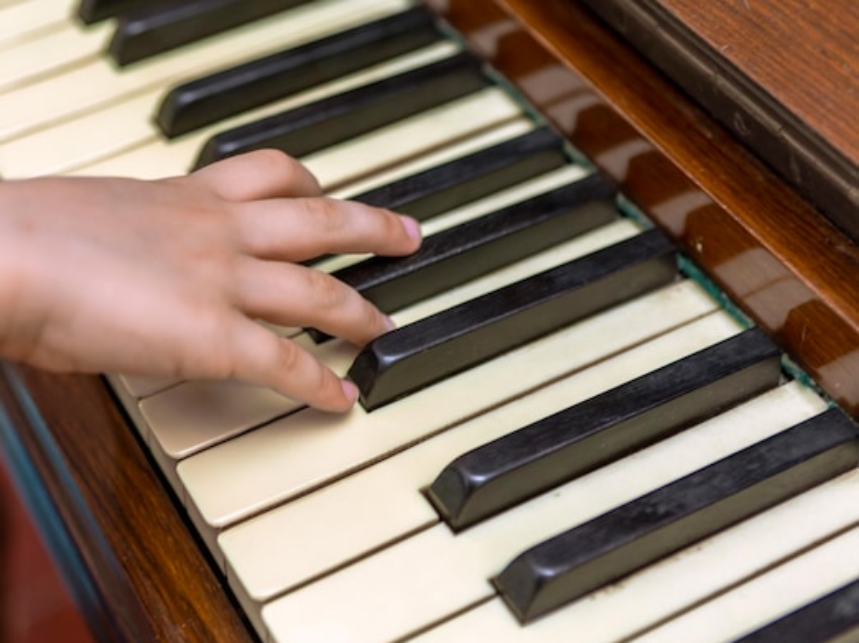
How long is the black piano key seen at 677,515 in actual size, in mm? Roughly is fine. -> 92
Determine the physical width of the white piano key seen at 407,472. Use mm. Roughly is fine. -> 19
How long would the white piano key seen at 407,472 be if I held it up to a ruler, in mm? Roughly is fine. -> 136
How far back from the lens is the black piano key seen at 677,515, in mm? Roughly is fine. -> 484
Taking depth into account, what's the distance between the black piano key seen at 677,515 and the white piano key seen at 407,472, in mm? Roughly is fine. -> 67
